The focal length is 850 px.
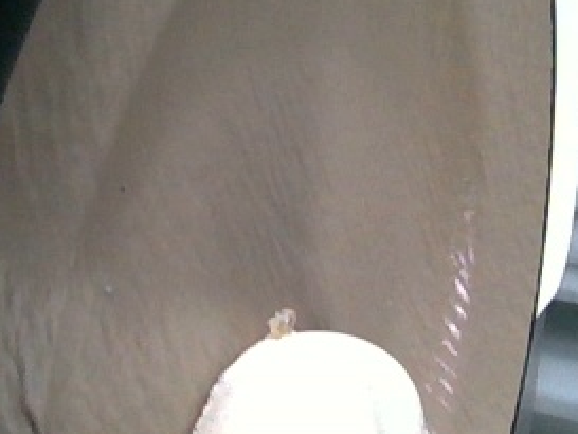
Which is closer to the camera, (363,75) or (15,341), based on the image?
(15,341)

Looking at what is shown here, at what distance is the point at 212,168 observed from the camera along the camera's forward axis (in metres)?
0.137

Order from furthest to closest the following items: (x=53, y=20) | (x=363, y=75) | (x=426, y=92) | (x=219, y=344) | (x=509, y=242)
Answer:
(x=509, y=242) → (x=426, y=92) → (x=363, y=75) → (x=219, y=344) → (x=53, y=20)

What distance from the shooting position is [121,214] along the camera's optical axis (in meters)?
0.118

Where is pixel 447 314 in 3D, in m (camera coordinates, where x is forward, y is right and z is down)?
(0.233, 0.042, 0.026)

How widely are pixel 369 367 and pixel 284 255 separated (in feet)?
0.098

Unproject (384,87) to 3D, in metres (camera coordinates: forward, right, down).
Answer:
(0.183, 0.020, -0.027)

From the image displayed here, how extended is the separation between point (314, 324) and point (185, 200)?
0.058 m

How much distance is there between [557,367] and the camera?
0.620 metres

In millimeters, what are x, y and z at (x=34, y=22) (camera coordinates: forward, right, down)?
(62, -19, -15)

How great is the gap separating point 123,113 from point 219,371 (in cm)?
7.0

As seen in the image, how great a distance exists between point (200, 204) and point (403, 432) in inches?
1.94

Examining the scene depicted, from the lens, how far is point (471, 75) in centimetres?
20.7

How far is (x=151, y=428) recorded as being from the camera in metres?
0.129

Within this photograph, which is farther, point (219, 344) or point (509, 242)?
point (509, 242)

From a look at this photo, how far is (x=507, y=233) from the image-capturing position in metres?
0.236

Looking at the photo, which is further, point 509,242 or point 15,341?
point 509,242

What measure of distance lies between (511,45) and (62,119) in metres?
0.159

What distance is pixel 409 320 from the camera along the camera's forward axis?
0.222 metres

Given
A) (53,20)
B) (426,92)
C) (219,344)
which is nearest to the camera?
(53,20)

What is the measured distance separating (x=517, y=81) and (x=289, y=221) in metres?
0.088

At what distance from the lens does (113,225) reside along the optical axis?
116 millimetres

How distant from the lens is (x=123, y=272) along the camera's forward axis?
0.119m
